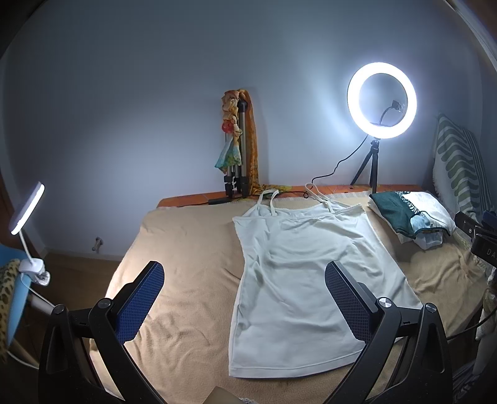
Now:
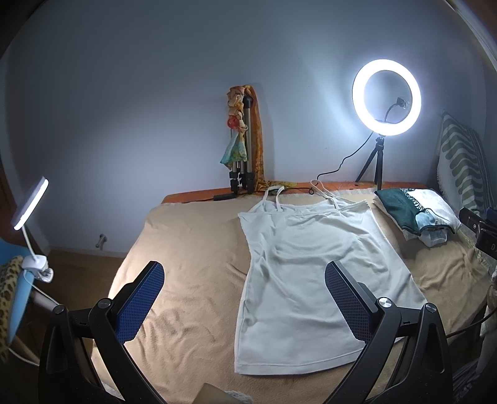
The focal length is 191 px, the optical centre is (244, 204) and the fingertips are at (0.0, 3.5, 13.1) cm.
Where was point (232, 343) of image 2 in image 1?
[227, 347]
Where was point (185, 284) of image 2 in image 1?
[181, 289]
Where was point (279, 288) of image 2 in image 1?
[273, 293]
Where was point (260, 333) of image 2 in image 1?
[254, 337]
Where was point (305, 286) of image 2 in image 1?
[300, 290]
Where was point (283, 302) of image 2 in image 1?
[277, 306]
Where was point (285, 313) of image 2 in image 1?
[279, 317]
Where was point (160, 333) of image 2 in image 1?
[156, 337]
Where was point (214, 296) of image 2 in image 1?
[208, 300]
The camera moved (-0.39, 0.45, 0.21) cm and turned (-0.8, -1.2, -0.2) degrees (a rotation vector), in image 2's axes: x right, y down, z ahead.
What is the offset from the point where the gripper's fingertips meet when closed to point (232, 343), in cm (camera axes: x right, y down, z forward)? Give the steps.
Same point in image 1: (227, 347)
Lens distortion: too large to triangulate
Depth ≈ 22.5 cm
Right of the camera ≈ -1.7 cm
Down from the camera ≈ 20.3 cm
From the fingertips = (right, down, depth) − fingertips = (-1.7, 20.3, 22.5) − (0.0, 3.5, 13.1) = (-1.7, 16.8, 9.4) cm
Between the fingers? no
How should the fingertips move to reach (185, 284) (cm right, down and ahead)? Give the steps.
Same point in image 1: (181, 289)
Lens distortion: too large to triangulate
Depth ≈ 32.0 cm
Right of the camera ≈ -10.9 cm
Down from the camera ≈ 14.8 cm
From the fingertips = (right, down, depth) − fingertips = (-10.9, 14.8, 32.0) − (0.0, 3.5, 13.1) = (-10.9, 11.3, 18.9) cm
Between the fingers? no
